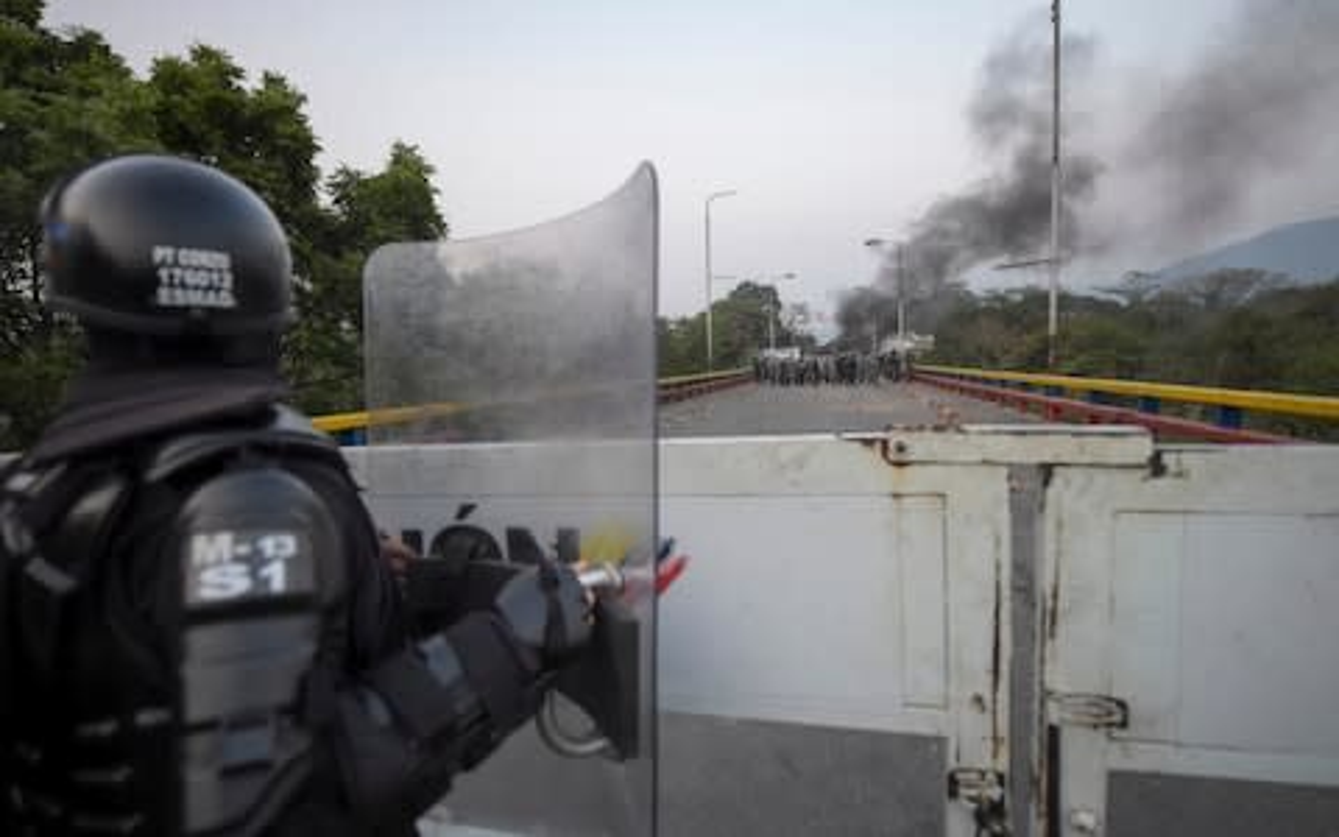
Input: Could a parallel gripper set to 2 in close around the black glove at (548, 612)? Yes or no?
Output: no
Input: Let's figure out how wide the black riot helmet is. Report lengths in inches.
Output: 10.9
Input: I want to know how far the black glove at (548, 612) is from the camera. Report lengths in inches.
Output: 42.0
Input: Quick one: depth of the black riot helmet (inches)?
Output: 39.5
Input: In the actual world, the black riot helmet at (165, 252) is how far from the black glove at (548, 612) (inches)?
Output: 22.4
